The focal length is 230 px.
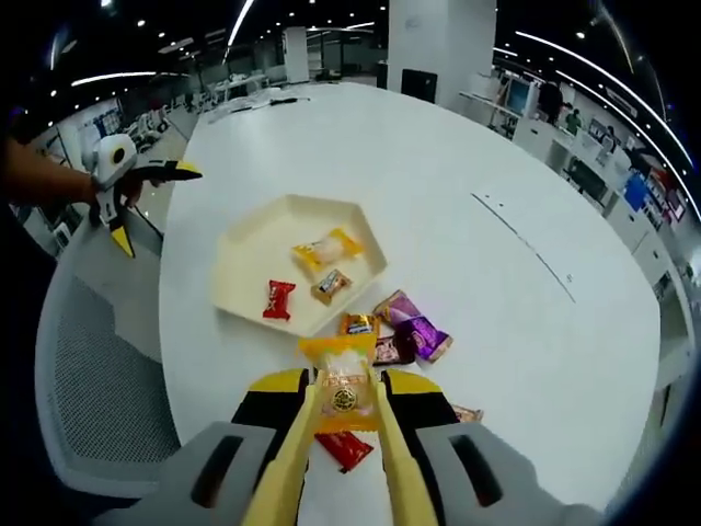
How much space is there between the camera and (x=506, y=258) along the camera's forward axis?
0.297 m

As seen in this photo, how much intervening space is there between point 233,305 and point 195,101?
6550 millimetres

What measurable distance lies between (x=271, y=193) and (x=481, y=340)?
0.403 m

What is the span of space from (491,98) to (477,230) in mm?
2484

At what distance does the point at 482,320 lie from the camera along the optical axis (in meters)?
0.238

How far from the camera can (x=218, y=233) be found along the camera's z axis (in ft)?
1.090

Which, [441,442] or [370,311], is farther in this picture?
[370,311]

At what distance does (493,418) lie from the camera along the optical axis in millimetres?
167

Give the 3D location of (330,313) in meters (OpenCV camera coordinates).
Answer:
(-0.017, 0.047, 0.237)

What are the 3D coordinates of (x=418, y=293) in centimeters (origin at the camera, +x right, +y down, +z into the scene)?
(8.6, 2.9, 26.4)

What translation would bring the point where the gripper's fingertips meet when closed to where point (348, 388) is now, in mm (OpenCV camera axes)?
(-10, 9, -15)

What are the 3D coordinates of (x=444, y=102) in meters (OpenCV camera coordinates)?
(1.151, -1.960, 2.031)

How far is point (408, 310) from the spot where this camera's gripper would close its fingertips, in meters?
0.116

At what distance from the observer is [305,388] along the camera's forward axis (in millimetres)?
88

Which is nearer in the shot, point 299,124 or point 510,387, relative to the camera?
point 510,387

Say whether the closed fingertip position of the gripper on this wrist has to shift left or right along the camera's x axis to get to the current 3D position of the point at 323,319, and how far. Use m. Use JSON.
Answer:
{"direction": "left", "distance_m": 0.035}

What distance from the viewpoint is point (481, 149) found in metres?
0.565

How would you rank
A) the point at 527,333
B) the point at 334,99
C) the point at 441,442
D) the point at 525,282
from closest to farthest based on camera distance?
the point at 441,442 → the point at 527,333 → the point at 525,282 → the point at 334,99

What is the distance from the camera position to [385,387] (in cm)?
8.4

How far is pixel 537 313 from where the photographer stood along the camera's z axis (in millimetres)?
236

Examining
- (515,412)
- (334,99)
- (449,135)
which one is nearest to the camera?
(515,412)

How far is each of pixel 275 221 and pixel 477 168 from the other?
1.610 feet

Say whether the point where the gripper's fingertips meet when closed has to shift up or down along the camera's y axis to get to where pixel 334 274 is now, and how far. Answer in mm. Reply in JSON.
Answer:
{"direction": "up", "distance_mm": 49}

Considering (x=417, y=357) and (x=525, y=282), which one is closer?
(x=417, y=357)

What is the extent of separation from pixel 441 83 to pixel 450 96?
19.1 cm

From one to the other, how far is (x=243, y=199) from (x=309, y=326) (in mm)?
285

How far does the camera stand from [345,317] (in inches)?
9.40
